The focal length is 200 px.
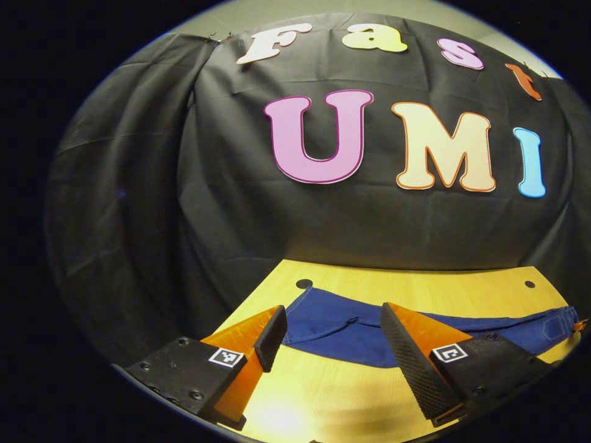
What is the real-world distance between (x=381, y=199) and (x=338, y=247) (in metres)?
0.225

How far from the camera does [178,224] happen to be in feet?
2.296

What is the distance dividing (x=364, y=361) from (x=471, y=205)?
0.554 metres

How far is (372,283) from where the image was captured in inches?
20.93

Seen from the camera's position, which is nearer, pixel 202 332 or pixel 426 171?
pixel 426 171

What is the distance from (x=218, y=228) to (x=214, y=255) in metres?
0.137

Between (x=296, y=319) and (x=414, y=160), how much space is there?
21.62 inches

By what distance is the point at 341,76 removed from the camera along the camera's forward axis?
0.386 meters

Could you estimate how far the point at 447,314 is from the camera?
1.079 feet

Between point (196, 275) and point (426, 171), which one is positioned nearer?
point (426, 171)

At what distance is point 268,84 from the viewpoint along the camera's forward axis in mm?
458

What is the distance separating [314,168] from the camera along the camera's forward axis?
52.2cm

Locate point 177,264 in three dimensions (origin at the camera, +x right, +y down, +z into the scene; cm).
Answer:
(-48.6, 18.9, 67.8)

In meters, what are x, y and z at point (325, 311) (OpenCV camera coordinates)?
(0.068, 0.255, 0.443)

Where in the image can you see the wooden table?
[321,400]

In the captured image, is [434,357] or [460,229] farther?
[460,229]

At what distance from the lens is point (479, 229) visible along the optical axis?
423mm

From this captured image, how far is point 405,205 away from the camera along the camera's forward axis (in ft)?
1.587
